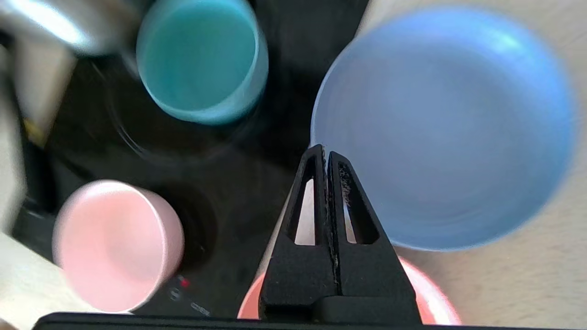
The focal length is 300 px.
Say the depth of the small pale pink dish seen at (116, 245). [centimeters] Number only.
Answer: 31.4
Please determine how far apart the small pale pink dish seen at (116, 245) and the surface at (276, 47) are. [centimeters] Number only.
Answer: 26.5
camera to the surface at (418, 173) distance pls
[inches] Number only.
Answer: 10.2
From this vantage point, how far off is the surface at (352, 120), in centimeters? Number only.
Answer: 26.6
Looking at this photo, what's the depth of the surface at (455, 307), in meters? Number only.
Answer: 0.252
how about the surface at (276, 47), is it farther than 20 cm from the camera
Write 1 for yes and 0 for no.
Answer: 1
